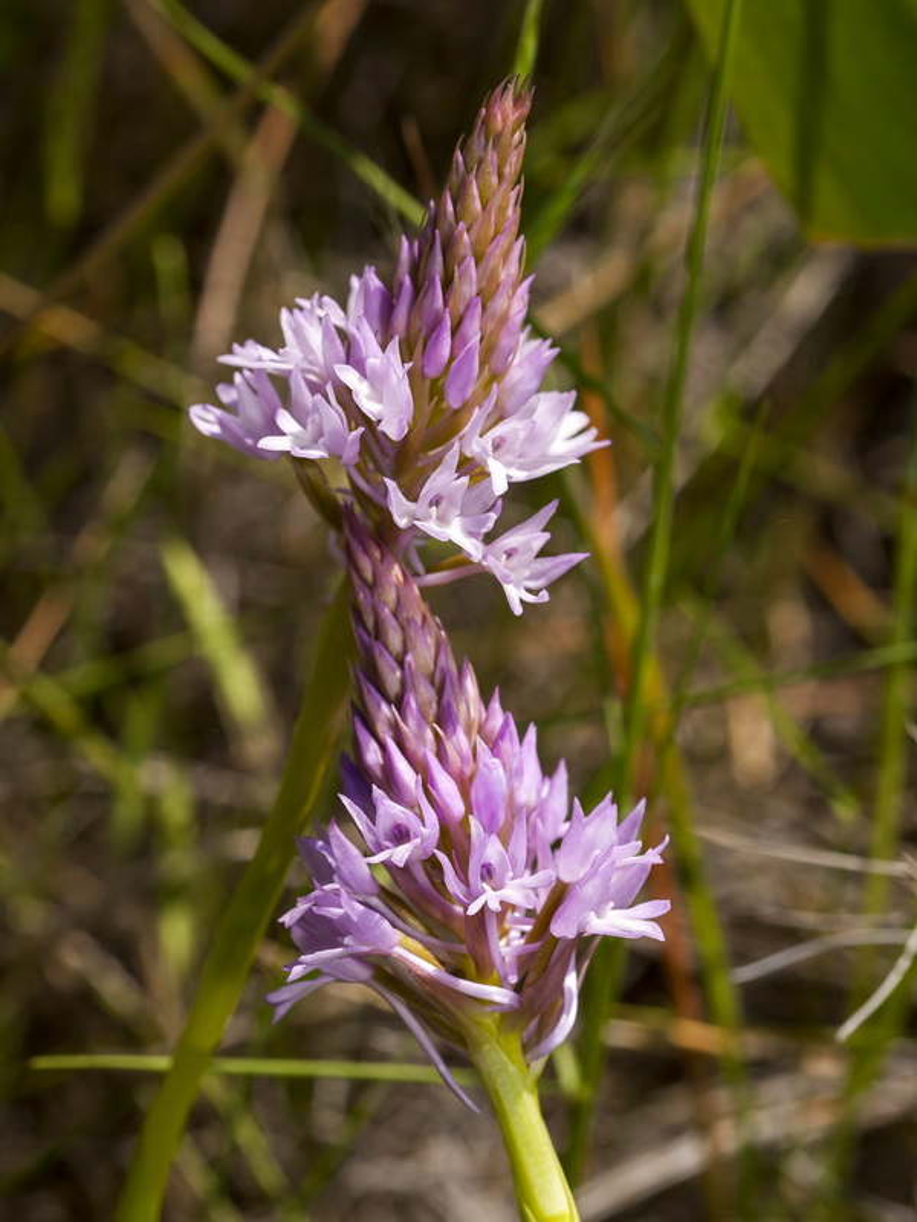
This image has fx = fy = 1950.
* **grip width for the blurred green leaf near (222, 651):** 0.6 centimetres
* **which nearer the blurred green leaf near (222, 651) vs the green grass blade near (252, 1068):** the green grass blade
